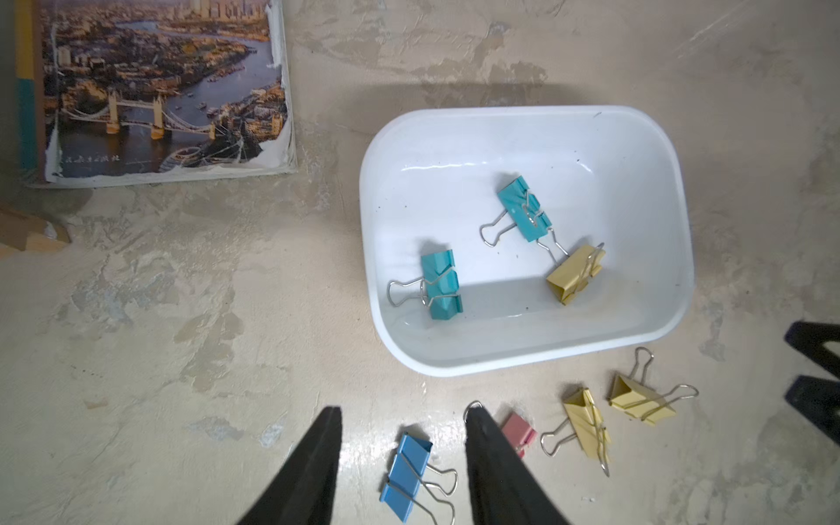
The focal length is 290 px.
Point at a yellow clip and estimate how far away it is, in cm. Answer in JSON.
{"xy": [582, 267], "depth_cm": 25.7}
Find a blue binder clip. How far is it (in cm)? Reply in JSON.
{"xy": [409, 465], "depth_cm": 22.5}
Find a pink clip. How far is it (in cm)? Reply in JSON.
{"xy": [517, 431], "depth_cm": 24.1}
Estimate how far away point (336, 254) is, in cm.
24.0
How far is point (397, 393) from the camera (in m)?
0.241
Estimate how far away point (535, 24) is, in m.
0.277
